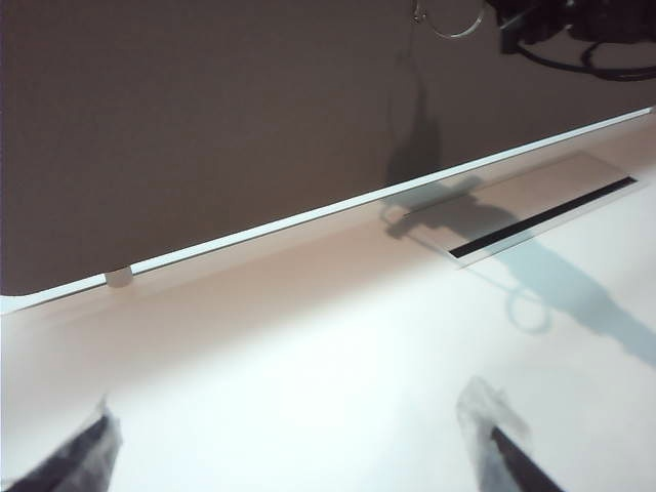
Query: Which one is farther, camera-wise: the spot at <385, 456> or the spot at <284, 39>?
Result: The spot at <284, 39>
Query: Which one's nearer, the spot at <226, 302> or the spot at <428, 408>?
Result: The spot at <428, 408>
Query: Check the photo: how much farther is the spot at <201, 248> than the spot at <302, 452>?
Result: 16.7 cm
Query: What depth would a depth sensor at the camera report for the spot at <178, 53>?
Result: 34.5 cm
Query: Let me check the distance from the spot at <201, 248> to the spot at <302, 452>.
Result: 25.0 cm
